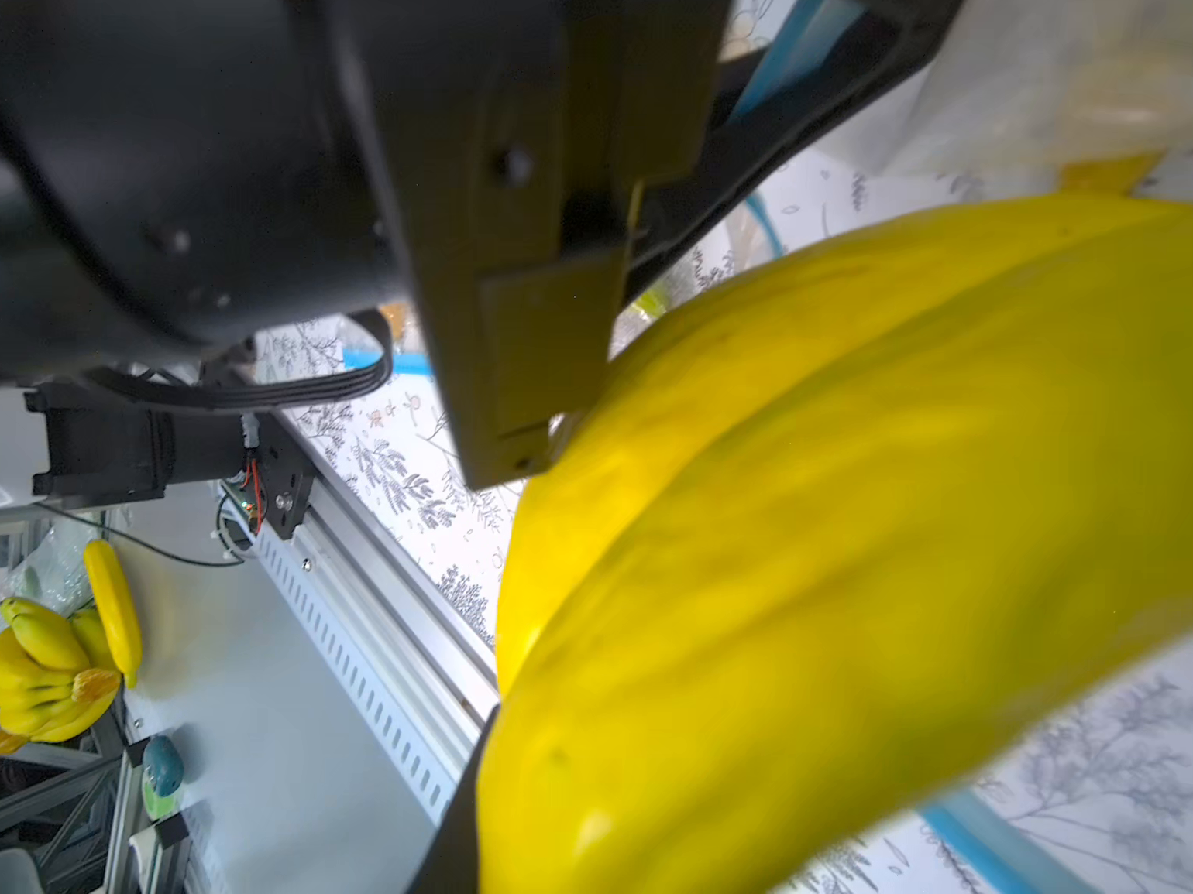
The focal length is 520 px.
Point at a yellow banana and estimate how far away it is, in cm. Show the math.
Location: (106, 573)
Edges: (95, 540), (136, 676)
Apparent size = sqrt((136 - 95)**2 + (676 - 540)**2) = 142 px
Real size ~ 16.4 cm
Depth = focal length * real size / apparent size = 520 * 16.4 / 142 = 60.1 cm
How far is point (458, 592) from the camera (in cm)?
30.8
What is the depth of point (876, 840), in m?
0.187
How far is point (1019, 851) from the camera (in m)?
0.163
